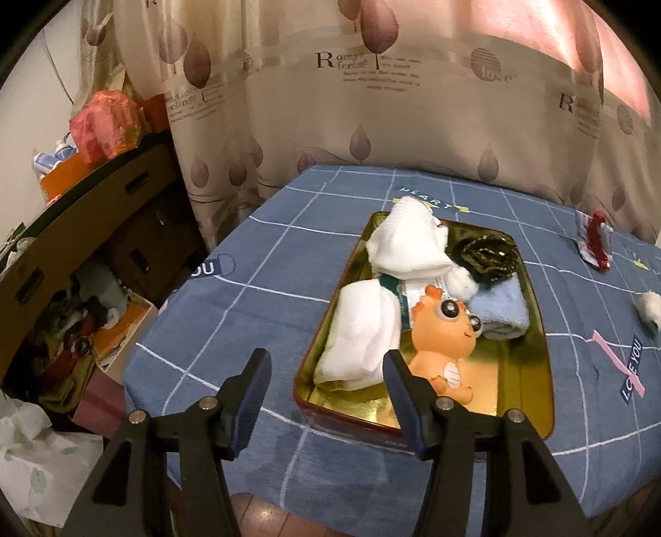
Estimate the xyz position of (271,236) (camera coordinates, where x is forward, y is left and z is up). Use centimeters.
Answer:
(35.3, 7.8, 6.9)

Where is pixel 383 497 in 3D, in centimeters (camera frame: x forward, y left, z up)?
(12.1, -3.8, -14.1)

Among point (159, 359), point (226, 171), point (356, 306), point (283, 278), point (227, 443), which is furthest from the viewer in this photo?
point (226, 171)

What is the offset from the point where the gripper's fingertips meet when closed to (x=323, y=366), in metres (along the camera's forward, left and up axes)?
(0.036, 0.001, -0.021)

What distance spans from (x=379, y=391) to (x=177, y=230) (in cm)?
81.3

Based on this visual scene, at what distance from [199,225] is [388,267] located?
61.8 centimetres

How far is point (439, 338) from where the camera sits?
0.498ft

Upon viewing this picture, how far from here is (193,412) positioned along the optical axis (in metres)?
0.068

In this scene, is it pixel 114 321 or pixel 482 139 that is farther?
pixel 114 321

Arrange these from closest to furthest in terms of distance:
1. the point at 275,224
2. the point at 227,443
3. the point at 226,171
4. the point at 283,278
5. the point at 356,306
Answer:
the point at 227,443 → the point at 356,306 → the point at 283,278 → the point at 275,224 → the point at 226,171

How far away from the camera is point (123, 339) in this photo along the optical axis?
57.8cm

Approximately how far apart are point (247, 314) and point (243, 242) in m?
0.133

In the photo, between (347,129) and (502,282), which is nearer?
(502,282)

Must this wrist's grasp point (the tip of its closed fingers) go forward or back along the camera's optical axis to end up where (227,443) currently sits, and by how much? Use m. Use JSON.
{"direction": "back", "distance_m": 0.069}

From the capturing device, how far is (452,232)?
0.848 feet

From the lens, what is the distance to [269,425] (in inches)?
6.60

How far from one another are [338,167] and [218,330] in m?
0.473

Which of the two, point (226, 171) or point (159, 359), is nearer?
point (159, 359)

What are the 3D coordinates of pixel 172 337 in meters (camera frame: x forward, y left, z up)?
(0.235, 0.166, -0.057)

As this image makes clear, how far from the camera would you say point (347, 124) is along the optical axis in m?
0.481

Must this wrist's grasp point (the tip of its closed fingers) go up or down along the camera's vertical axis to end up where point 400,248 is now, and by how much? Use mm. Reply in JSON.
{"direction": "up", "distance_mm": 66}

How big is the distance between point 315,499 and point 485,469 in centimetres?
12.3

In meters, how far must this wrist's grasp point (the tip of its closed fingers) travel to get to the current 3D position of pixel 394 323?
0.070

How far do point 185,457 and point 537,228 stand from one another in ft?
1.719

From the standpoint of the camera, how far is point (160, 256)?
696mm

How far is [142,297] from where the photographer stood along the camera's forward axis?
696 millimetres

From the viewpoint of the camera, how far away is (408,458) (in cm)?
14.0
